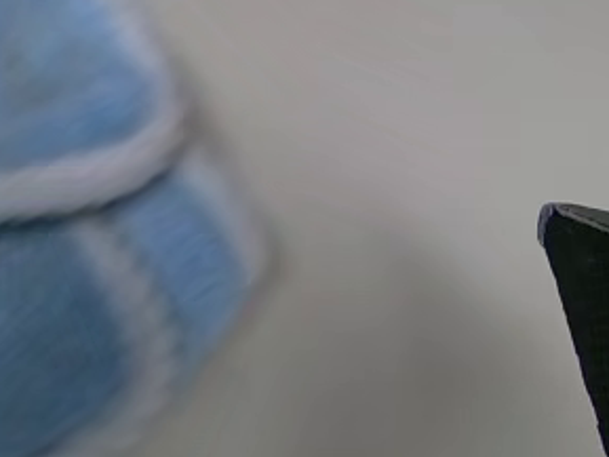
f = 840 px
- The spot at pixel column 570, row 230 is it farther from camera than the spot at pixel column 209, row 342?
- nope
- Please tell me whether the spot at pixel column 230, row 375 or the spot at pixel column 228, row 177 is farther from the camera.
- the spot at pixel column 228, row 177
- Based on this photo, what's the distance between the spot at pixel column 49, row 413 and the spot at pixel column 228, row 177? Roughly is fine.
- around 8 centimeters
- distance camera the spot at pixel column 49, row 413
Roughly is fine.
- around 16 centimeters
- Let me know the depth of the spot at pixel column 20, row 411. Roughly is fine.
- around 16 centimeters
